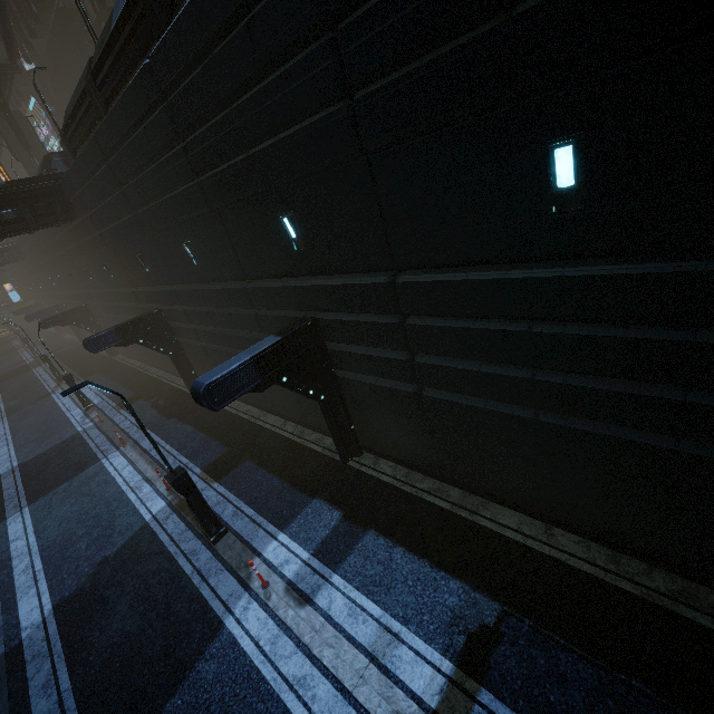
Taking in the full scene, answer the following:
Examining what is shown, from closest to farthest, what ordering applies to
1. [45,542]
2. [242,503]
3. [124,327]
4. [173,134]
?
1. [173,134]
2. [242,503]
3. [45,542]
4. [124,327]

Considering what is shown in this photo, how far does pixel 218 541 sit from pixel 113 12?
50.7ft

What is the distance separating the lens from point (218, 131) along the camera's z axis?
336 inches

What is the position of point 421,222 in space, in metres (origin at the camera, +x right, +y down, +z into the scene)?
(1.17, -2.46, 6.52)

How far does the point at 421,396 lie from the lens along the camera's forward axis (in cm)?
886

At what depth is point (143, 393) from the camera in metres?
22.1

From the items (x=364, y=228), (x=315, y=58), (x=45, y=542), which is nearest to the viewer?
(x=315, y=58)

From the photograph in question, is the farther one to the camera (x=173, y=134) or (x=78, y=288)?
(x=78, y=288)

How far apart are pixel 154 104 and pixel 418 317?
9.38 m

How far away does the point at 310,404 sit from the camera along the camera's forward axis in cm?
1307

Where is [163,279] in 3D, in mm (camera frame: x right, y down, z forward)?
(-8870, -3553, 16359)

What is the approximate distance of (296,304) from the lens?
10047 millimetres

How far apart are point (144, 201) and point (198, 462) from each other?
393 inches

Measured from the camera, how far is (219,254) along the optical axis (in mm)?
11906

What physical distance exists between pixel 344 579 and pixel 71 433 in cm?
1928

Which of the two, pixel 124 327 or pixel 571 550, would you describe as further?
pixel 124 327

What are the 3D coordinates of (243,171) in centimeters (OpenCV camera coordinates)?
(-275, -450, 866)

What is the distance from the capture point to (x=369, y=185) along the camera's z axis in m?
6.83

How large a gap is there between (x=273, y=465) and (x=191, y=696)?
6215 mm

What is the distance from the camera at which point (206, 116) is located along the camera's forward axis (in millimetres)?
8633

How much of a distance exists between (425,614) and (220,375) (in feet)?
21.4

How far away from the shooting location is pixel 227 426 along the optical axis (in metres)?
15.8

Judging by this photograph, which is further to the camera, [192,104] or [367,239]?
[192,104]
